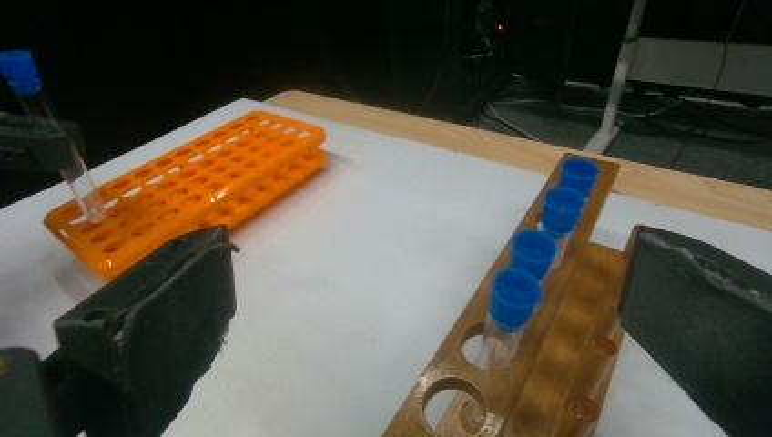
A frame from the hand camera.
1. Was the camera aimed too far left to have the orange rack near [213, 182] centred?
no
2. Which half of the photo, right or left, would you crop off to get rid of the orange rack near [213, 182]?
left
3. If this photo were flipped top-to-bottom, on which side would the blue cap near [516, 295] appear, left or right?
right
